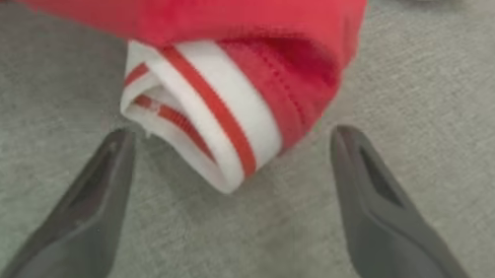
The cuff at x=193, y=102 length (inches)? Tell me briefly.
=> The overall length of the cuff at x=193, y=102 works out to 1.7 inches.
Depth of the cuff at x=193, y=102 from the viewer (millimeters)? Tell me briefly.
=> The camera is separated from the cuff at x=193, y=102 by 102 millimeters.
